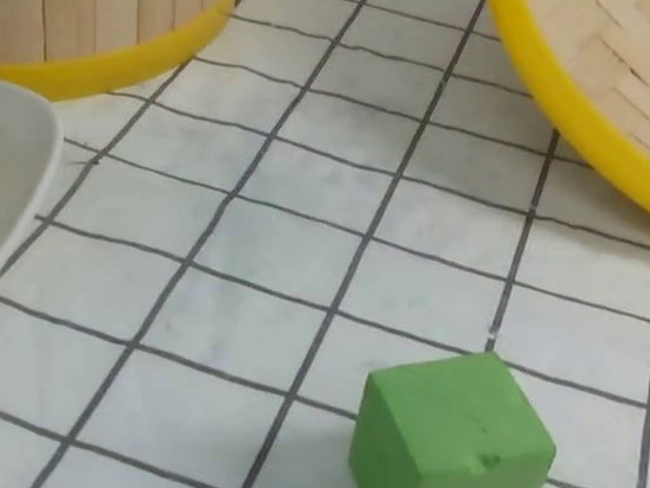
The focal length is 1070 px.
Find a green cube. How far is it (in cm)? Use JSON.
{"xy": [454, 449], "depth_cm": 24.2}
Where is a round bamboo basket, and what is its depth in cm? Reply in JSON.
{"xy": [69, 13], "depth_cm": 37.0}
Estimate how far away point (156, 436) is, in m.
0.282
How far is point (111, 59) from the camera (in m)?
0.391
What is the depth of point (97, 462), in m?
0.273
